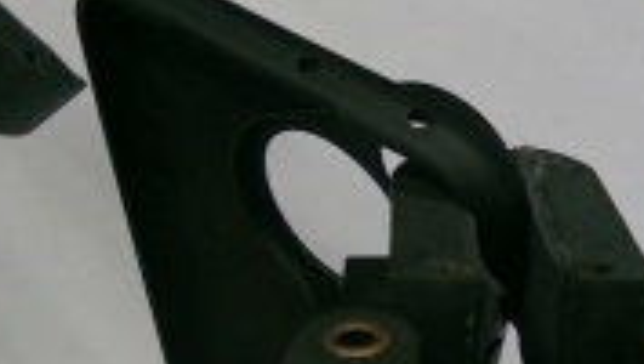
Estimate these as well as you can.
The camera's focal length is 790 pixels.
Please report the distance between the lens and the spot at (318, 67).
Roughly 0.095 metres.
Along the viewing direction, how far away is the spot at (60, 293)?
Roughly 0.310 metres.
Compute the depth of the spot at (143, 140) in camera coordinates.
Roughly 0.118 metres.
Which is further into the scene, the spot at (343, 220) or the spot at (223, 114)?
The spot at (343, 220).
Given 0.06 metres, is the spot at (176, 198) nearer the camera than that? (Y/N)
N.
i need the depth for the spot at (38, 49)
Roughly 0.160 metres.
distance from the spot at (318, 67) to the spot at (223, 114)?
Roughly 0.018 metres.
